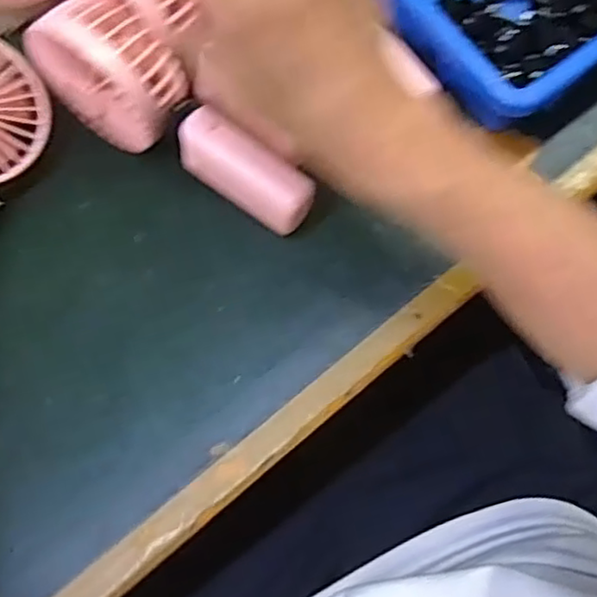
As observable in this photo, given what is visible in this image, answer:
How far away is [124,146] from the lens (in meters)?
0.42

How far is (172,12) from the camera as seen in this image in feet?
1.26

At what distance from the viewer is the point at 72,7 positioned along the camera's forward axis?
37.1 centimetres

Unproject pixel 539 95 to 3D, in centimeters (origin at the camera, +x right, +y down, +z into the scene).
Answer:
(14.0, -11.8, 35.3)

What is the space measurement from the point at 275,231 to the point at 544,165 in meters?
0.19

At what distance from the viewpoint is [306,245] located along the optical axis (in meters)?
0.41

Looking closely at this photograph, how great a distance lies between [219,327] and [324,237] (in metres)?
0.08

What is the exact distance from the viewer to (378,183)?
0.30 metres

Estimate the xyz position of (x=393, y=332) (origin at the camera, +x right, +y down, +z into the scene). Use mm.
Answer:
(60, 19, 390)

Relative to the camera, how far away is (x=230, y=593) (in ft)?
1.66

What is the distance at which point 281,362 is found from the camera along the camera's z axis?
1.296 ft

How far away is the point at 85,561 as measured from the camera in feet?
1.23

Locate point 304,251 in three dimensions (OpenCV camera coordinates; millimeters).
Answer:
(7, -30, 405)

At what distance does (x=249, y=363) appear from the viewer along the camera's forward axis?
0.39 meters

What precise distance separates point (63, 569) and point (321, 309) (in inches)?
7.65

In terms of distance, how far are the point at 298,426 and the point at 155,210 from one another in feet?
0.53

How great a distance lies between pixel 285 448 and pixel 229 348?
0.07m
